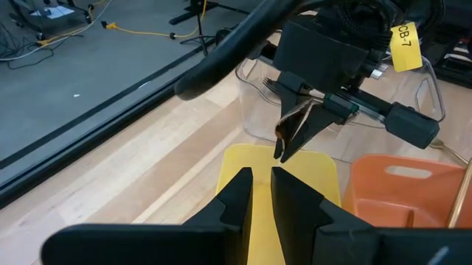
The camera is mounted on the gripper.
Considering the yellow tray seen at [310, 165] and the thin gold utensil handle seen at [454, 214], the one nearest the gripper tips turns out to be the yellow tray.
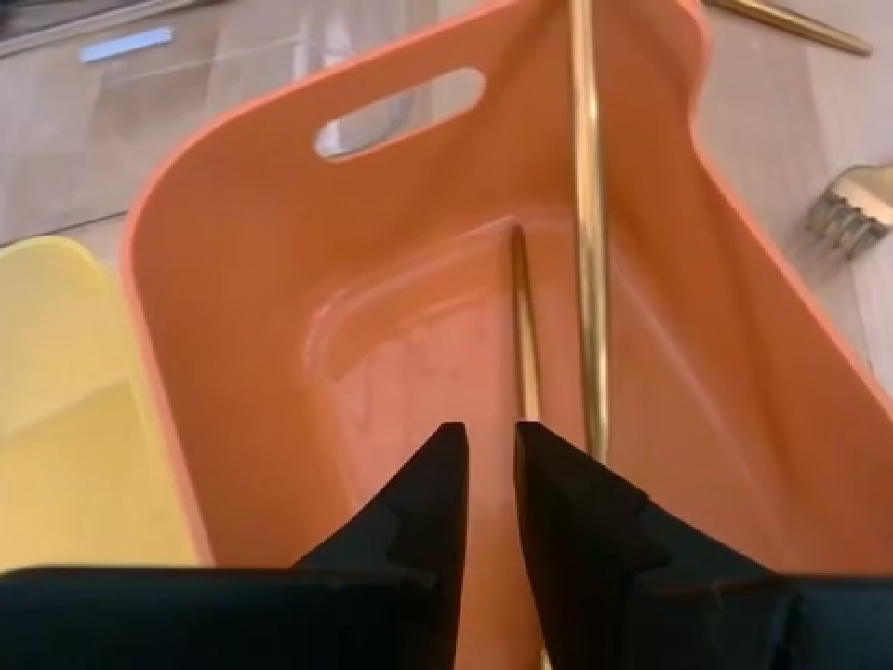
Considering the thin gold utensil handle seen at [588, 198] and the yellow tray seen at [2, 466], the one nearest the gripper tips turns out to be the thin gold utensil handle.
